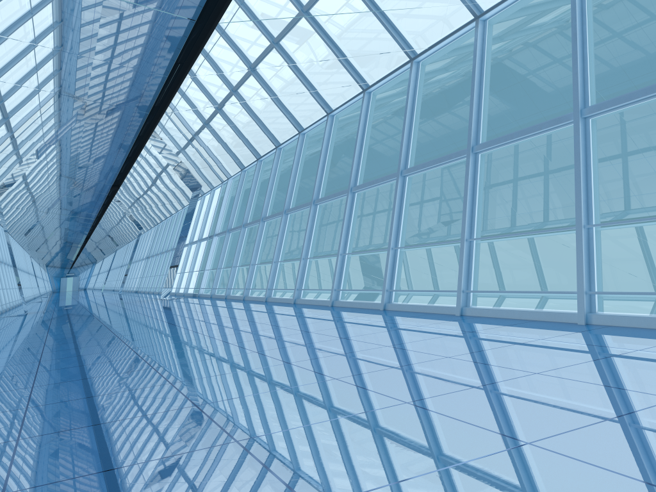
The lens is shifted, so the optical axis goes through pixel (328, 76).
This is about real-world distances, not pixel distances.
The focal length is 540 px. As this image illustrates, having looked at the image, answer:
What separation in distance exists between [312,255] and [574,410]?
30513 millimetres

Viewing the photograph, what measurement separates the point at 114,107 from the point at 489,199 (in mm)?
41430

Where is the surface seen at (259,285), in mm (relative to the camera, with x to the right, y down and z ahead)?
(-3819, 11667, 30362)

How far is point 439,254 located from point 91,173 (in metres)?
31.2

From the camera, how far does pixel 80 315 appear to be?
15.2 meters

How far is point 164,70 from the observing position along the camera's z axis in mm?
7690

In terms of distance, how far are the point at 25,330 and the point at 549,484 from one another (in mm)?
12398

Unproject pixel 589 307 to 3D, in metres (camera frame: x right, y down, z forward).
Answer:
(2.67, 2.35, 5.54)

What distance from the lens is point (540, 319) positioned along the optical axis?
235 inches

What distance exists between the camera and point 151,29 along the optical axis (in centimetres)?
656

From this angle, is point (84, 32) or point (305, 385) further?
point (84, 32)

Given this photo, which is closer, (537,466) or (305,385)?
(537,466)

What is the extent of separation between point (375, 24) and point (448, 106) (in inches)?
1625

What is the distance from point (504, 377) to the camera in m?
3.53

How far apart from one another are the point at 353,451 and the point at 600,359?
2302mm

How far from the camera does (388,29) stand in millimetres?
8377

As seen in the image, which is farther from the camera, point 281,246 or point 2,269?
point 2,269

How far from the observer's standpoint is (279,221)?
1288 inches

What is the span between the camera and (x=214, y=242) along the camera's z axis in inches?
850

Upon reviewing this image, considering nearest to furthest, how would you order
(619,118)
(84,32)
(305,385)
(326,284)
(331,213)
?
(305,385) < (84,32) < (326,284) < (331,213) < (619,118)

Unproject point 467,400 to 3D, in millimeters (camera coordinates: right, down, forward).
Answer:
(791, 1829, 3065)

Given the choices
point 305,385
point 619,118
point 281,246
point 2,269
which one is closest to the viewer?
point 305,385

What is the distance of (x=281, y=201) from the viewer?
111ft
